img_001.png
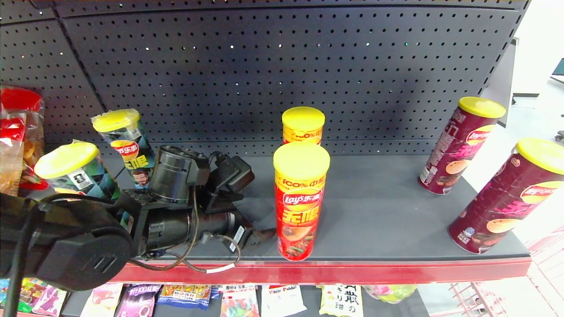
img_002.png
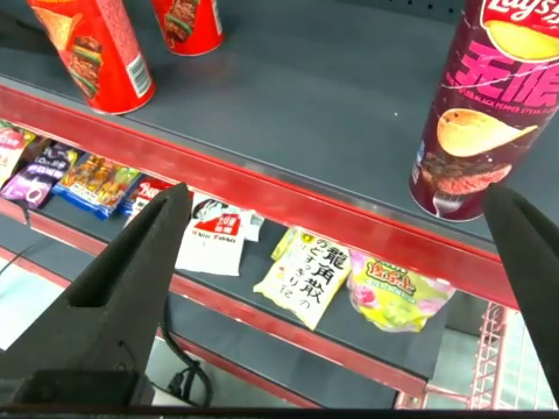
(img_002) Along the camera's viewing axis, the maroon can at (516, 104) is 185 mm out.
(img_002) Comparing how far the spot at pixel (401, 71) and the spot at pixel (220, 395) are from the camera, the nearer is the spot at pixel (401, 71).
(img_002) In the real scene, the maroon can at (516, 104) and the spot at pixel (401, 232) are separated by 127 mm, point to point.
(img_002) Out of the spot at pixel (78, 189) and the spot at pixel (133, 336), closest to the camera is the spot at pixel (133, 336).
